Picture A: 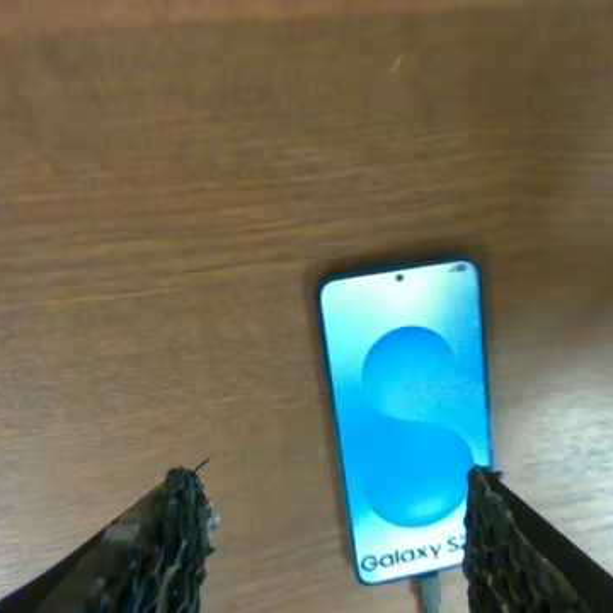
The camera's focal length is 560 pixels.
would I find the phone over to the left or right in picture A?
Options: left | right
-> right
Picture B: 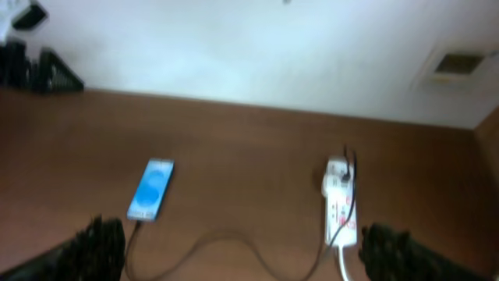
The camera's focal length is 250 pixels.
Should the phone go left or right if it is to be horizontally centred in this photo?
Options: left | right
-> right
